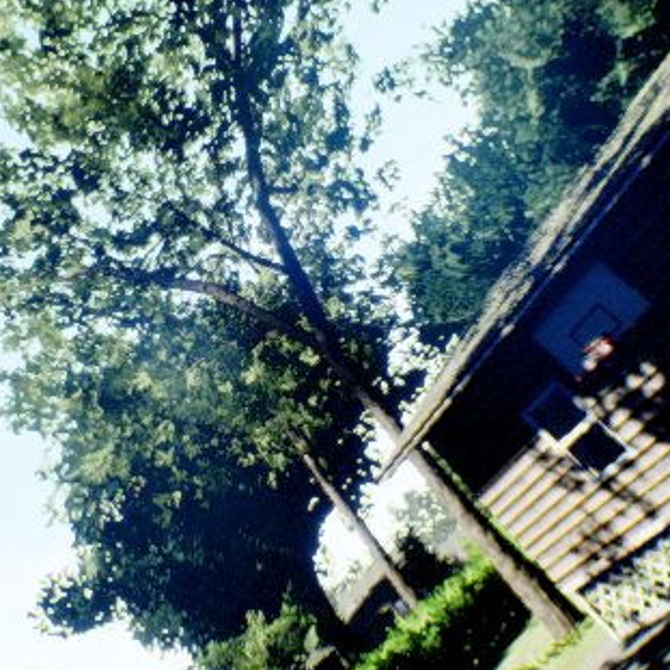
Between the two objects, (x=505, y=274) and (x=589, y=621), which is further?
(x=505, y=274)

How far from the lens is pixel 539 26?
97.7 feet

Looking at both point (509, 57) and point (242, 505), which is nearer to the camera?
point (509, 57)

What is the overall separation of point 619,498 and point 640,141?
572cm

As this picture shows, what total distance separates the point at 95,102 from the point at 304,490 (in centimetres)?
3763

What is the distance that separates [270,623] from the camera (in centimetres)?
6134

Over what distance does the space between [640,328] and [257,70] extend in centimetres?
1470

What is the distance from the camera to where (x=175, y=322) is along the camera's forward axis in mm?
18251

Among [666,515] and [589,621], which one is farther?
[589,621]

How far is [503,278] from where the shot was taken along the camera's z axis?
16.9 meters

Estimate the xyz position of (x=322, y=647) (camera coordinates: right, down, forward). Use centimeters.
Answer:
(-174, 2867, 6589)

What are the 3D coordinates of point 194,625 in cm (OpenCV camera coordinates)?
(-916, 1833, 4393)

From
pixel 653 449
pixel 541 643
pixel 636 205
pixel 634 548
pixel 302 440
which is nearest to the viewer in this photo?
pixel 636 205

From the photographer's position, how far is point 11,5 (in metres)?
16.5

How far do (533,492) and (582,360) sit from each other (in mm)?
2976

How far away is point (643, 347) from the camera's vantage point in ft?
36.3

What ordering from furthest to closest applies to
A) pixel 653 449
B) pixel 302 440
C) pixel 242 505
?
pixel 242 505
pixel 302 440
pixel 653 449

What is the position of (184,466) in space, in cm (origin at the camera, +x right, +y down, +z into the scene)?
(-1004, 845, 4438)

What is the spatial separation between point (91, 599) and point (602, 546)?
41.0 m

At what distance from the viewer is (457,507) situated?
17.9 meters

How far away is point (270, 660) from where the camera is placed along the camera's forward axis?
21253 mm

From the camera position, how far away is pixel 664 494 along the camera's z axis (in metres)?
11.5

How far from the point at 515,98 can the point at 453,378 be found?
23341 mm
